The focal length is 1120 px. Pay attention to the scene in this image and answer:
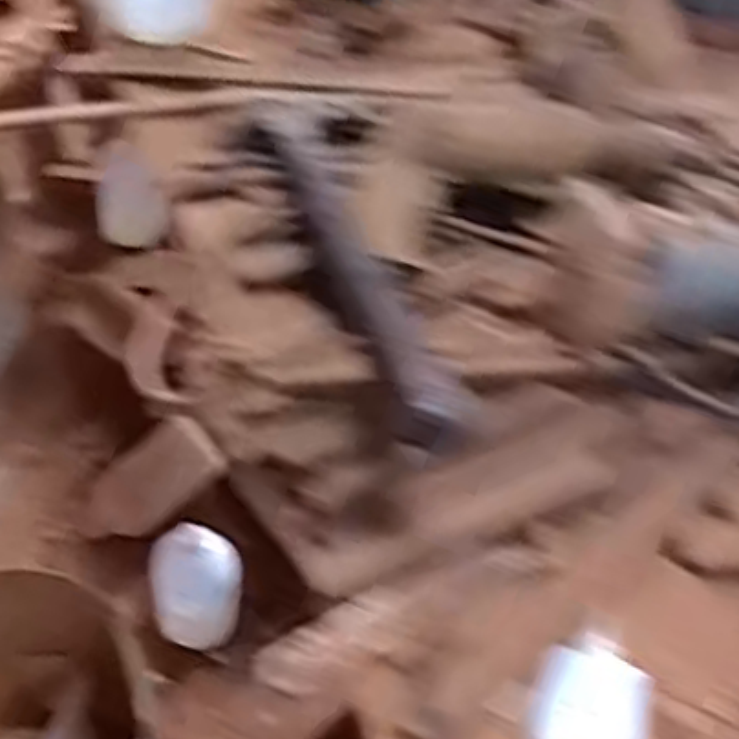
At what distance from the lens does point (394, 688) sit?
2.198ft

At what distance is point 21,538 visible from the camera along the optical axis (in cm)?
148.7

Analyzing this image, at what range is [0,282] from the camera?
62.06 inches

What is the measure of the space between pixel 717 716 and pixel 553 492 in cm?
16.3

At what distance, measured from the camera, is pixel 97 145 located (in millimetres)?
1782

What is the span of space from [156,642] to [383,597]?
745 millimetres

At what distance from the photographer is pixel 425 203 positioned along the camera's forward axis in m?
0.839

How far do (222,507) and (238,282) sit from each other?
0.667 m

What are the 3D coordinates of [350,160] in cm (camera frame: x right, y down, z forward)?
(-1.6, -15.8, 86.9)

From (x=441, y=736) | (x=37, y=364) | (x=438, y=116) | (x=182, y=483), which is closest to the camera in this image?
(x=441, y=736)

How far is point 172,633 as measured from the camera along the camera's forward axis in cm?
131.4

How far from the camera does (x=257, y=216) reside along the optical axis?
0.859 m

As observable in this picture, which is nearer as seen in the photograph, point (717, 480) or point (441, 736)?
point (441, 736)

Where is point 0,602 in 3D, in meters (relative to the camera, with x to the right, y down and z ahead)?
(-0.379, 0.240, 1.104)

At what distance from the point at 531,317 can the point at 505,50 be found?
274mm

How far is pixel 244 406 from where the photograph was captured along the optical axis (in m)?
0.753

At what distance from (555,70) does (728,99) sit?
0.498ft

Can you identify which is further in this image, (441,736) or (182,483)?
(182,483)

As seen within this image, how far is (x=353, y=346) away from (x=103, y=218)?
115.0 cm

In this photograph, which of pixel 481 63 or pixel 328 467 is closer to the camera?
pixel 328 467

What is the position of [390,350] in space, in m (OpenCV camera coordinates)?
(0.012, -0.011, 0.702)

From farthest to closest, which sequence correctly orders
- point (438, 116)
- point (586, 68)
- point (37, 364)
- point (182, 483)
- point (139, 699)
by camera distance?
point (37, 364), point (182, 483), point (139, 699), point (586, 68), point (438, 116)

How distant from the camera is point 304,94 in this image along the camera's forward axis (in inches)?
40.26
